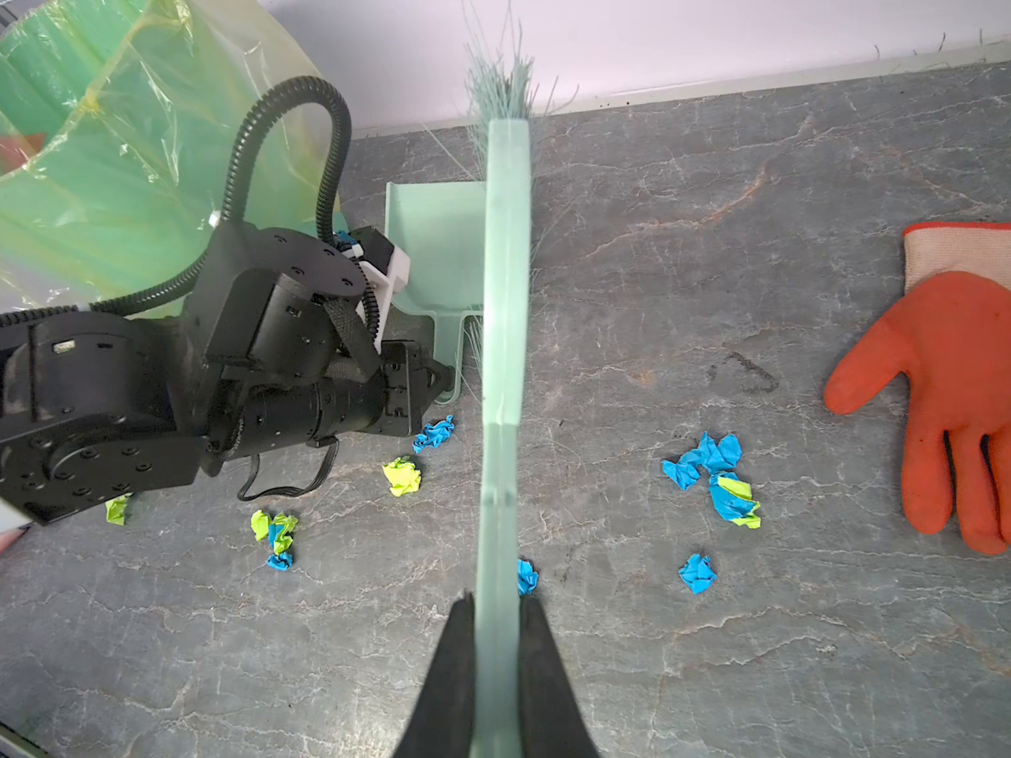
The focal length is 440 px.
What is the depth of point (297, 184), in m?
0.388
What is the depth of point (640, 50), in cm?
47.5
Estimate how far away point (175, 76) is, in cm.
29.6
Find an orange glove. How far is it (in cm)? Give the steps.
Location: (982, 391)
Edge pixels: (903, 243), (997, 554)
Size in pixels = √((997 − 903)² + (554 − 243)²) = 325 px
Physical size ≈ 21.2 cm
Distance = focal length × physical size ÷ size in pixels = 440 × 21.2 ÷ 325 = 28.7 cm
